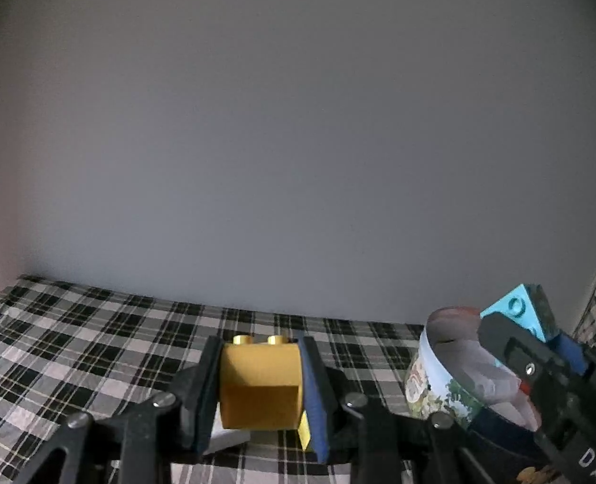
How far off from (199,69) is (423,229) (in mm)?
366

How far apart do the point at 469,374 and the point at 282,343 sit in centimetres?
32.2

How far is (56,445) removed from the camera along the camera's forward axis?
0.039 m

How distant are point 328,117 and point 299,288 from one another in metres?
0.226

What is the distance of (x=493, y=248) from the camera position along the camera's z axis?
1.351 feet

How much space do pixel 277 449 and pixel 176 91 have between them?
39.5 centimetres

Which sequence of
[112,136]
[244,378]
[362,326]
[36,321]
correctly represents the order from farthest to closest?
[362,326] > [112,136] > [36,321] > [244,378]

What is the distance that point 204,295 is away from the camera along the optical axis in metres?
0.378

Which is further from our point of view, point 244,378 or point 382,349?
point 382,349

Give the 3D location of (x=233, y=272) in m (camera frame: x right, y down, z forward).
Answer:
(-0.085, 0.040, 0.376)

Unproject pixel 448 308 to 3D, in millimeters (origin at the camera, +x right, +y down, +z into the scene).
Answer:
(204, 83, 345)

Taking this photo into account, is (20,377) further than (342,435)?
Yes

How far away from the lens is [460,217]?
39.0cm

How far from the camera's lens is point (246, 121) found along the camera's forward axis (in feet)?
1.076

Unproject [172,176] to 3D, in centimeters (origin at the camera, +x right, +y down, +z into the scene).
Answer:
(-15.4, -8.5, 33.4)

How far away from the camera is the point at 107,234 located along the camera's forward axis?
0.340m

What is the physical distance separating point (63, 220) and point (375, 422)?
1.493 ft

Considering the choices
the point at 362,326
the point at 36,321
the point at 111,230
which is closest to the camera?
the point at 36,321

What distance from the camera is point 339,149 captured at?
1.145 ft

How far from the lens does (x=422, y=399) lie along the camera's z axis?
0.227m

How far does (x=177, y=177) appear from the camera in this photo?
0.336m

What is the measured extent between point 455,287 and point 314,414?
0.428m

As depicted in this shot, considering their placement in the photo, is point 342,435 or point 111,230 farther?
point 111,230
